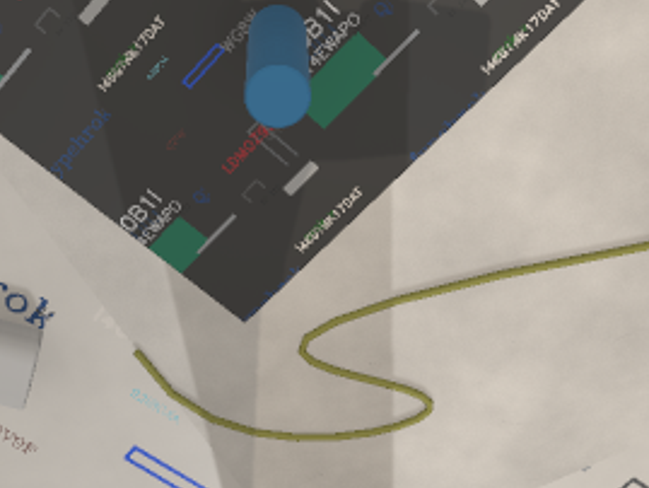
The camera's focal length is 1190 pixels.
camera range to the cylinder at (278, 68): 15 inches.
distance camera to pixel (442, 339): 23 inches.
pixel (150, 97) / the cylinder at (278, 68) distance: 3 inches.
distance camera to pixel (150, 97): 18 inches.
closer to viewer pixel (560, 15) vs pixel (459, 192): Pixel (560, 15).
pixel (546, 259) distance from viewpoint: 22 inches.
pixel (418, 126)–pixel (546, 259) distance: 5 inches.
